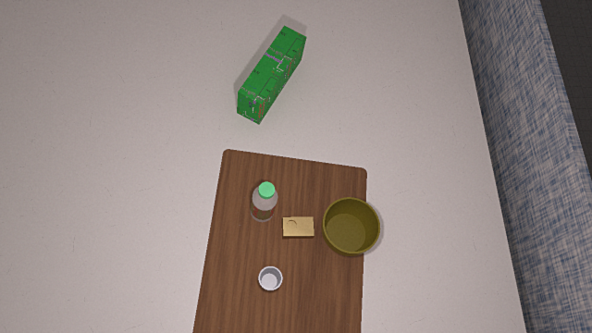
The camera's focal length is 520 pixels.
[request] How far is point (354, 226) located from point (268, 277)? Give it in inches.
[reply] 8 in.
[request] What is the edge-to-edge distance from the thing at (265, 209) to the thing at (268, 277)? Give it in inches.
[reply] 4 in.
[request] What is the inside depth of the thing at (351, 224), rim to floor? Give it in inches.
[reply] 2 in.
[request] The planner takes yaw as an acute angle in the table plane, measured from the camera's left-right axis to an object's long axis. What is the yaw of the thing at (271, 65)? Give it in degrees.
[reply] 62 degrees.
